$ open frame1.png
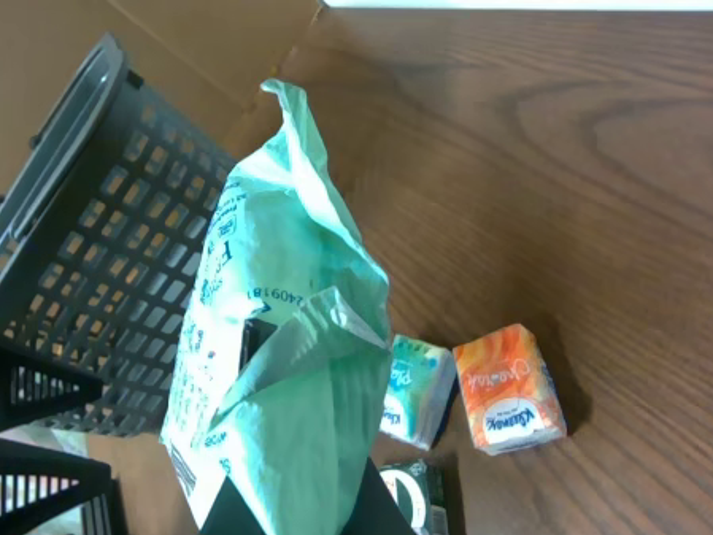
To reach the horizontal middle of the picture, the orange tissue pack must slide left.
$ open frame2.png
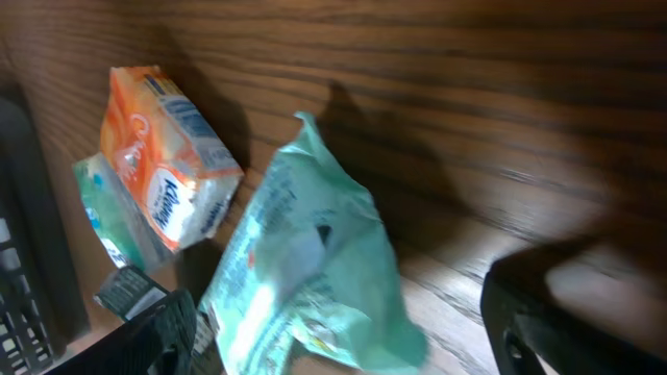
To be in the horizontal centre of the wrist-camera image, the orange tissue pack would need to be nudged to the right.
